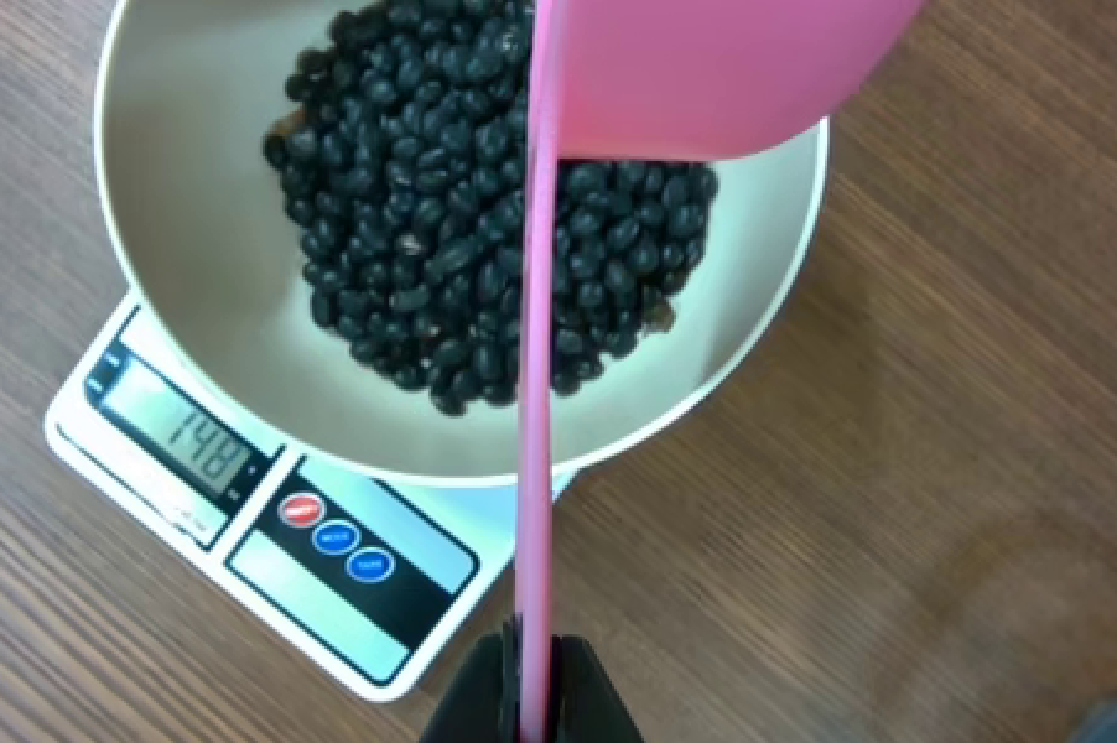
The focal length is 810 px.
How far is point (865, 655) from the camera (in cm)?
27.6
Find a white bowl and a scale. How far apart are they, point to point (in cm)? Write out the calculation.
White bowl: at (231, 1), depth ≈ 20.9 cm
Scale: at (357, 558), depth ≈ 25.9 cm
Offset in the image plane ≈ 15.8 cm
Depth offset = 25.9 - 20.9 = 5.0 cm
Total distance = √(offset in the image plane² + depth offset²) = √(15.8² + 5.0²) = 16.6 cm
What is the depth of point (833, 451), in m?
0.280
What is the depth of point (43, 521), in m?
0.281
